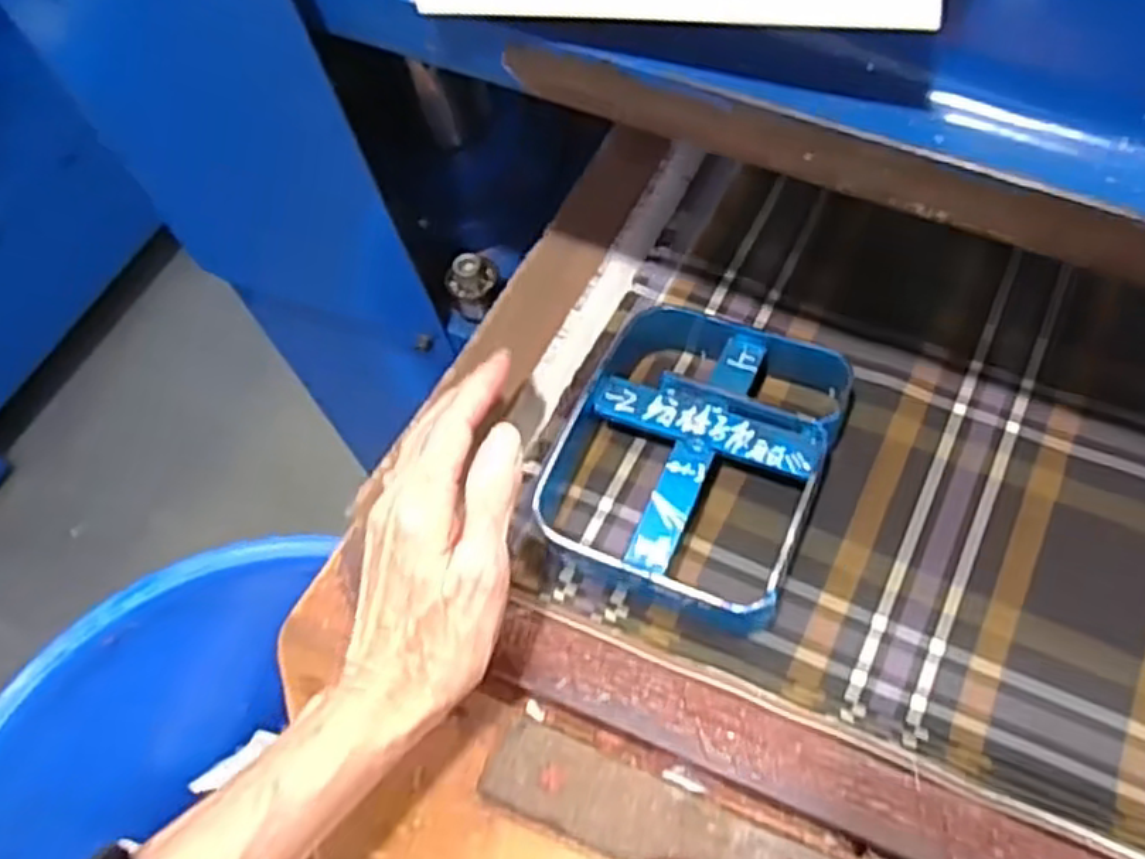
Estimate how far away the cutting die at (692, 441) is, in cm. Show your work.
Endpoints: (734, 322), (632, 595)
Physical size ≈ 13.4 cm
Size in pixels = √((734 − 632)² + (595 − 322)²) = 291 px
Focal length ≈ 930 px
Distance from the camera = focal length × physical size ÷ size in pixels = 930 × 13.4 ÷ 291 = 42.8 cm
